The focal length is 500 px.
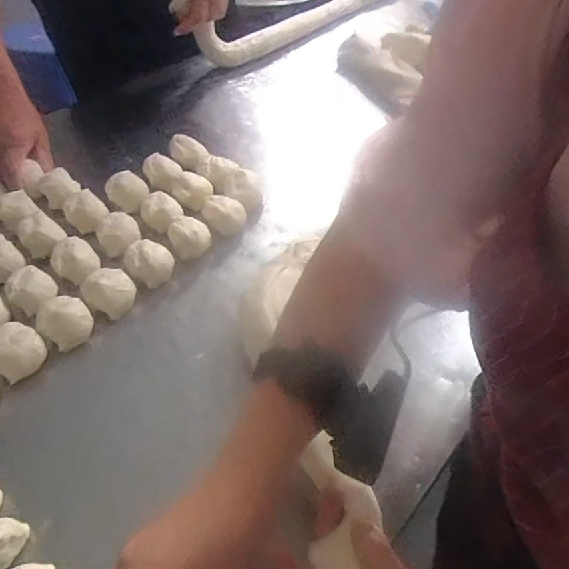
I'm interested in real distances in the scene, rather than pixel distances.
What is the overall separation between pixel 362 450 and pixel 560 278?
175mm

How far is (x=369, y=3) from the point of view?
1170mm

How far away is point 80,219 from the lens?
1.953ft

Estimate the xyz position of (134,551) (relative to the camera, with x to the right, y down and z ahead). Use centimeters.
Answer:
(-8.5, 15.1, 28.0)

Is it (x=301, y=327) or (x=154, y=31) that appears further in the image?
(x=154, y=31)

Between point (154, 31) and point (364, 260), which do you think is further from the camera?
point (154, 31)

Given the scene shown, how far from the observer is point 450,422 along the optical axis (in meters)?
0.446

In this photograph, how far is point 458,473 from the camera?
409 millimetres

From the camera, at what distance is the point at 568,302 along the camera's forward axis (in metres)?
0.204

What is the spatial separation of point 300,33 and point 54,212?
28.14 inches

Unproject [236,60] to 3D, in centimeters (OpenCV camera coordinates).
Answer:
(-9.4, -43.6, 96.7)

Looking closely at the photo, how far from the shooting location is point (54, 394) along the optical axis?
46.3 cm

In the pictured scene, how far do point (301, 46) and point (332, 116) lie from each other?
0.710ft

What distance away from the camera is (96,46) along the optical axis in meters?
0.820

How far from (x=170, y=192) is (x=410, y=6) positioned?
0.981 meters

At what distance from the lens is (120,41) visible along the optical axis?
841 mm

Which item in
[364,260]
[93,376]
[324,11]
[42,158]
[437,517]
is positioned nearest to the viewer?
[364,260]

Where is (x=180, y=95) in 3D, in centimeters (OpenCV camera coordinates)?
(-19.1, -34.5, 90.5)

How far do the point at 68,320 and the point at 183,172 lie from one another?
25.9 centimetres

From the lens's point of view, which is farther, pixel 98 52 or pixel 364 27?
pixel 364 27

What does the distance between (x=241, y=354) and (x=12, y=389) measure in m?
0.215

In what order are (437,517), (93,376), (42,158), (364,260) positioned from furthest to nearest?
(42,158) > (93,376) > (437,517) > (364,260)

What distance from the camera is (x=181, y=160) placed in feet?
2.206
